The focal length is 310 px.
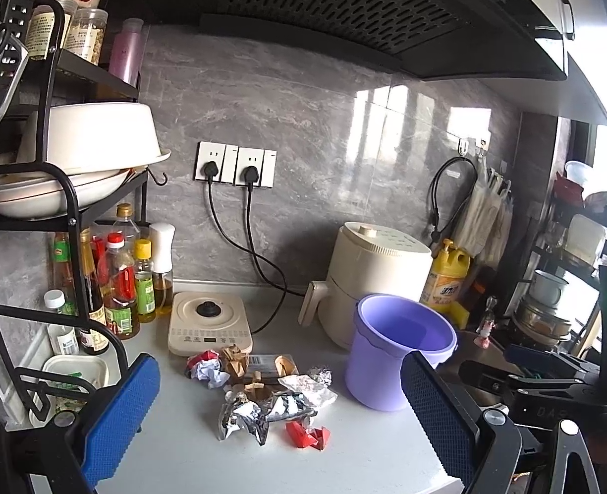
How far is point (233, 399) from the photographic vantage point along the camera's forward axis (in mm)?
425

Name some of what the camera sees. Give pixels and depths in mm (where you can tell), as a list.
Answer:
- rack (51, 230)
- grey wall (378, 116): 708 mm

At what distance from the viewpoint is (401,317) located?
59.9cm

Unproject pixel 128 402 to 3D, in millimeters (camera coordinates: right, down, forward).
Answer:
(-57, 51, 79)

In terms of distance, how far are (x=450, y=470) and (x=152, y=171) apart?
69.2cm

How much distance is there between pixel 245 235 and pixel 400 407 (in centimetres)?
51.3

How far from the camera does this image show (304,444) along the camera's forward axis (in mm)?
385

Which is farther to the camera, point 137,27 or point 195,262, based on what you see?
point 195,262

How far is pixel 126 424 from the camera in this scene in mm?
75

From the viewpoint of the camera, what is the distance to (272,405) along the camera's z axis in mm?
404

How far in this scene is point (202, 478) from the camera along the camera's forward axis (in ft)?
0.997

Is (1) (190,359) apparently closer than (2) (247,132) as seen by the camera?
Yes

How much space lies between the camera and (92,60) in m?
0.257

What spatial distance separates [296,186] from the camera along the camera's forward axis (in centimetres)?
71.5

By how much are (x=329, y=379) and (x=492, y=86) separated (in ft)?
3.188

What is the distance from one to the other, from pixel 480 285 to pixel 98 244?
1.125 meters

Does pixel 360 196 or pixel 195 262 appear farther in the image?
pixel 360 196

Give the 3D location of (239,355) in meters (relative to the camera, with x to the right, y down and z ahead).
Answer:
(-0.110, 0.189, 0.501)
